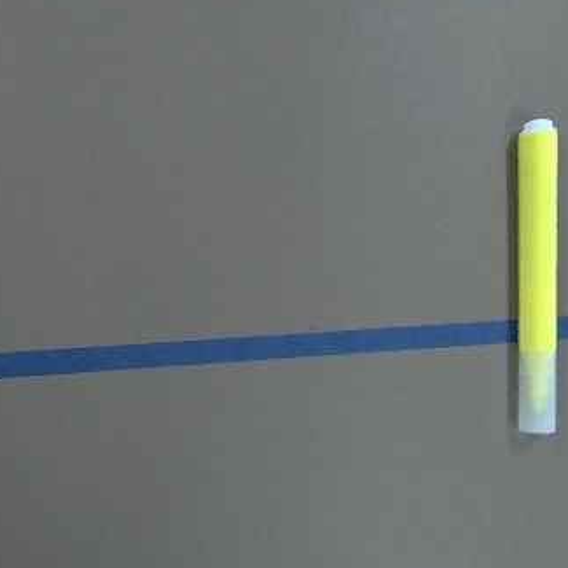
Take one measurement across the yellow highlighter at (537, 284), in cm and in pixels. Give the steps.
True size ≈ 12.9 cm
Opposite edges: (537, 119), (537, 432)
Size in pixels = 432 − 119 = 313 px
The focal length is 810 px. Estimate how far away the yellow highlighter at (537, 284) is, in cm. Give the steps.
Depth = focal length × true size ÷ size in pixels = 810 × 12.9 ÷ 313 = 33.4 cm
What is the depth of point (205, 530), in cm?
32.6
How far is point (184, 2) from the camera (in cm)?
30.6
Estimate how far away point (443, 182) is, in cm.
33.1
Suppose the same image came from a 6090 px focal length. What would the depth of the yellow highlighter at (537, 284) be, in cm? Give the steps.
Depth = focal length × true size ÷ size in pixels = 6090 × 12.9 ÷ 313 = 251.0 cm
